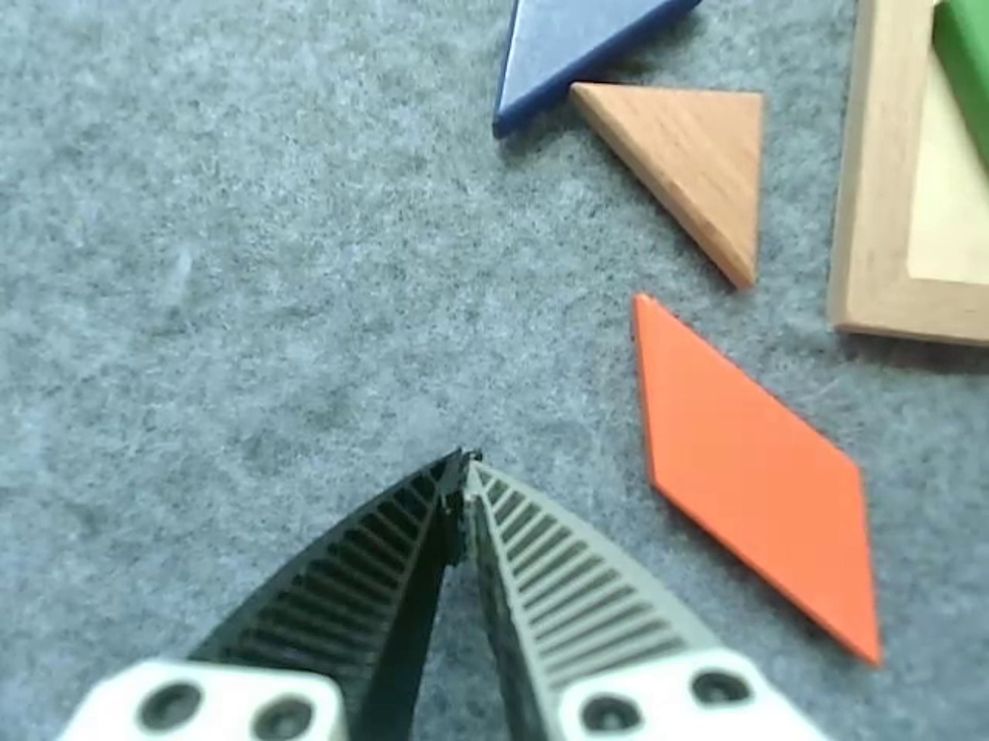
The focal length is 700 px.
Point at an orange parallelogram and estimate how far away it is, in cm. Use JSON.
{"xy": [736, 459], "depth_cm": 12.1}
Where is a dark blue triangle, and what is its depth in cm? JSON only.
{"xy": [561, 39], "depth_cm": 12.5}
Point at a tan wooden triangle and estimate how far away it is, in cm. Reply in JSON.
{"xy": [691, 142], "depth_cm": 12.4}
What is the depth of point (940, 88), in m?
0.128
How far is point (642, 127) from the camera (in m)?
0.124
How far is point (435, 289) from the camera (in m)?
0.134
